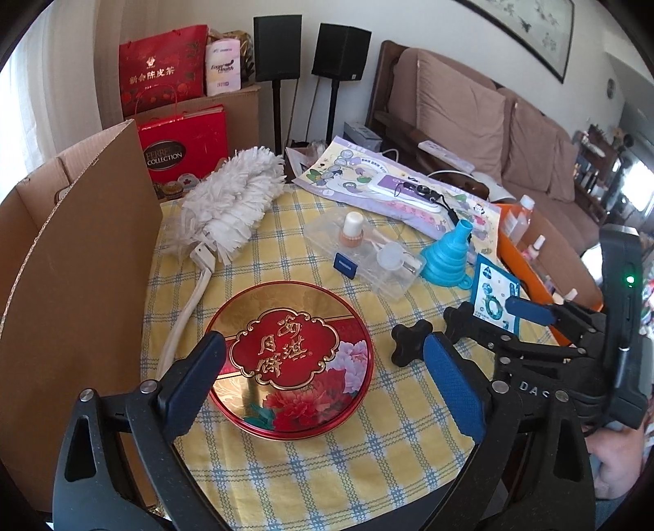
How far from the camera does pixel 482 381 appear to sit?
0.221 ft

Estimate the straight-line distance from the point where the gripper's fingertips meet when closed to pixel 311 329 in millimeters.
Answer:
30

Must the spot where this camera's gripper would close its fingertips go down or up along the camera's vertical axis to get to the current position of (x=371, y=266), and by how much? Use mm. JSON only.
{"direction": "up", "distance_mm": 32}

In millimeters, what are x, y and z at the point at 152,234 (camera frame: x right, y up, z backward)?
(-205, 35, -249)

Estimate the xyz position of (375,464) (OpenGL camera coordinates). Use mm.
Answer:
(37, -146, -137)

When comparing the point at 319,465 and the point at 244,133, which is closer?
the point at 319,465

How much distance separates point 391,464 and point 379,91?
118.0 centimetres

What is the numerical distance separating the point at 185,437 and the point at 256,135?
70.5 cm

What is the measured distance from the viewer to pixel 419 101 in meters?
0.765

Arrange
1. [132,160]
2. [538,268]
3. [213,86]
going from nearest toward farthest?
1. [132,160]
2. [538,268]
3. [213,86]

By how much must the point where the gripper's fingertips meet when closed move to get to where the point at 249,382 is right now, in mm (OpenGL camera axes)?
(-44, -35, 0)

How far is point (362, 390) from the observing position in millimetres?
137

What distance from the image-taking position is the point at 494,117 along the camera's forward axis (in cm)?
81.3

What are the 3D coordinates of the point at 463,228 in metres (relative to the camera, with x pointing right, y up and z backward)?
(0.142, 0.036, -0.229)

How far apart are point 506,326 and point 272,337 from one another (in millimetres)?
251

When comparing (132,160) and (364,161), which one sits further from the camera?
(364,161)

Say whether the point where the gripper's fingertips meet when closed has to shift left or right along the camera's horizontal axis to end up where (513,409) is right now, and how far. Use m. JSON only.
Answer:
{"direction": "right", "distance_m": 0.058}

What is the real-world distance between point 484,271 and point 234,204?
1.002 feet

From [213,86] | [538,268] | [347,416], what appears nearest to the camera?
[347,416]

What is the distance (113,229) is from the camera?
0.153 meters

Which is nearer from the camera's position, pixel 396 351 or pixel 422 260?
pixel 396 351

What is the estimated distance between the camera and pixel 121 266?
16.4cm

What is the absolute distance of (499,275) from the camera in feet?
0.896

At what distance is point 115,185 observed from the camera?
0.156 meters

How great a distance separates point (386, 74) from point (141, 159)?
3.431 ft

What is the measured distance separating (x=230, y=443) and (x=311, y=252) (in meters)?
0.205

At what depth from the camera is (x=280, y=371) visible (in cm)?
13.7
